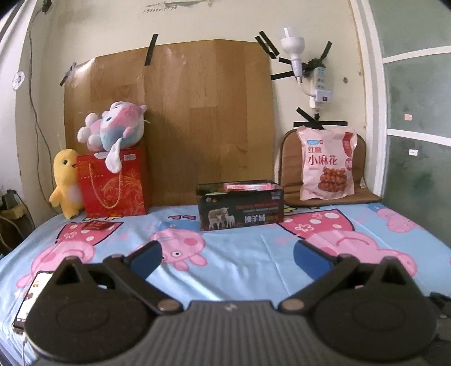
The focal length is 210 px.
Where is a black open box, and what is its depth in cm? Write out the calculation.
Location: (240, 207)
Edges: (198, 208), (283, 201)
Size in pixels = sqrt((283 - 198)**2 + (208 - 201)**2) = 85 px
Real size ~ 19.6 cm
Distance from the camera = focal length * real size / size in pixels = 210 * 19.6 / 85 = 48.4 cm
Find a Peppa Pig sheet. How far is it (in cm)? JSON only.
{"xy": [254, 262], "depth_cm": 34.9}
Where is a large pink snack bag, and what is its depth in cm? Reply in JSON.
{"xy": [327, 166], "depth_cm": 59.0}
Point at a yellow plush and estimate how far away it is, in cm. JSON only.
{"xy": [66, 187], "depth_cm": 50.1}
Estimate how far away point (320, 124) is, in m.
0.658
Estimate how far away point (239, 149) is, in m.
0.653
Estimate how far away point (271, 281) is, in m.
0.299
